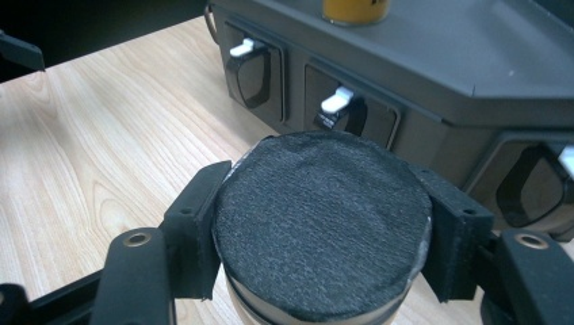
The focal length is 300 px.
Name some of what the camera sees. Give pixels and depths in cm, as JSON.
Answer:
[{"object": "round felt-topped jar", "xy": [324, 224], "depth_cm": 6.9}]

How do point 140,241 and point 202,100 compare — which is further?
point 202,100

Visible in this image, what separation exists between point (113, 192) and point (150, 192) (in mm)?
40

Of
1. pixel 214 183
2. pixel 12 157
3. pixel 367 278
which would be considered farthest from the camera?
pixel 12 157

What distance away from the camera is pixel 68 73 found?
47.8cm

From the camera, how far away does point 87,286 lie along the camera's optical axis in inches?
2.40

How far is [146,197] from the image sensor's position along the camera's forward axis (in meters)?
0.293

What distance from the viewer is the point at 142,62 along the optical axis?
0.493m

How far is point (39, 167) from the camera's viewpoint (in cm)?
32.9

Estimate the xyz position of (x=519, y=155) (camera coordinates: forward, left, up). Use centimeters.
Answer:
(17.5, -13.9, 0.5)

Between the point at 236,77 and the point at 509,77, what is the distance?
22.2 cm

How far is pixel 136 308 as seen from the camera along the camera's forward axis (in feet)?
0.156

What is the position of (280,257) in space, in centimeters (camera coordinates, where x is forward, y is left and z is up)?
(6.3, 0.1, -2.0)

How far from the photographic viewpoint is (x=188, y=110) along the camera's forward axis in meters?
0.392

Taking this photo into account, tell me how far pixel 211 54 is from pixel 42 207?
333mm

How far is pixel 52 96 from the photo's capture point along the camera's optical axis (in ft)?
1.411

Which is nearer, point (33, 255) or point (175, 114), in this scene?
point (33, 255)

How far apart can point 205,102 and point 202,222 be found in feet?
1.187
